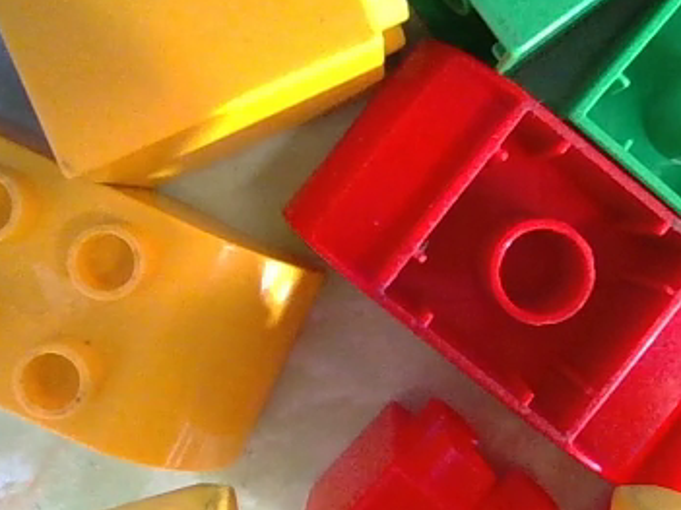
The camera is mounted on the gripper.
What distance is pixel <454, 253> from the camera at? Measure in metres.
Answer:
Approx. 0.096 metres
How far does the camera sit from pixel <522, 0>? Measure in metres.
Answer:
Approx. 0.082 metres
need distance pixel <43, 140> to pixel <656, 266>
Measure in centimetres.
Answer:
Approx. 8.4 centimetres
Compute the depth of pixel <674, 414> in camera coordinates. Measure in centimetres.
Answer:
Approx. 9.7 centimetres
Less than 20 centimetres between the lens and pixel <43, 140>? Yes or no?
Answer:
Yes
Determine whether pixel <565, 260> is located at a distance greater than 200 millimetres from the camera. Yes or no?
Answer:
No
